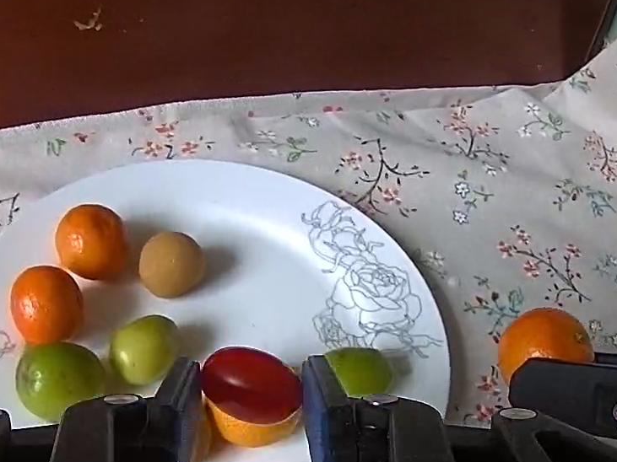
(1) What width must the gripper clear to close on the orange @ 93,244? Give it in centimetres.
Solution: Close to 3.1 centimetres.
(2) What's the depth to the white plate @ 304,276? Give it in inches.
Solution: 11.6 inches or so.
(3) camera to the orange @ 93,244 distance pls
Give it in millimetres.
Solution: About 261 millimetres from the camera.
